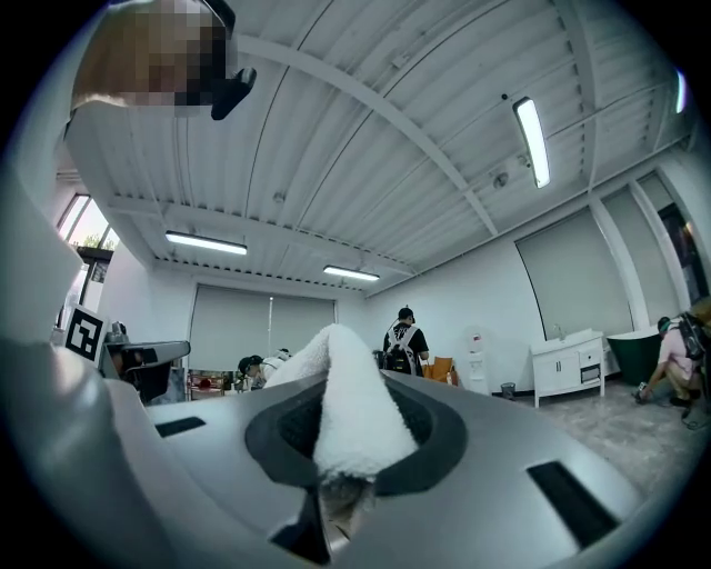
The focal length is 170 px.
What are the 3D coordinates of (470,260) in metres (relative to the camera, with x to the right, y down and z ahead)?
(2.260, -0.486, 3.011)

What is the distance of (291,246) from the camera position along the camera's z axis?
283.9 cm

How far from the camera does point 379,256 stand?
340.8cm

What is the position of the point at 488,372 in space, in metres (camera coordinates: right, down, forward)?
(2.350, 1.601, 2.386)

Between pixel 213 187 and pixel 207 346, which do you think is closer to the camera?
pixel 213 187

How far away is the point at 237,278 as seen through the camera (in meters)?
3.528

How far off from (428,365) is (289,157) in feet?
13.678

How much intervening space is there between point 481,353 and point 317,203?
3.499 m

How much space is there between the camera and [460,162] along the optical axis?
149.4 cm

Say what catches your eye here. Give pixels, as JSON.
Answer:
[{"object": "white cloth", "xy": [346, 415]}]

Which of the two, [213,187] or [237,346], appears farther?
[237,346]

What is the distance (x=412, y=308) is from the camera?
405.1cm

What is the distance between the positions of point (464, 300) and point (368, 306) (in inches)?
120.59

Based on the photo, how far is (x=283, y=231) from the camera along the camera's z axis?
2.352 metres

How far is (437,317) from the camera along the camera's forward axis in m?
3.480

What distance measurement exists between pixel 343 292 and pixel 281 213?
339.6 cm

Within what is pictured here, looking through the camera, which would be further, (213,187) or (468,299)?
(468,299)

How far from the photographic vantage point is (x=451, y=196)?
1.987 m
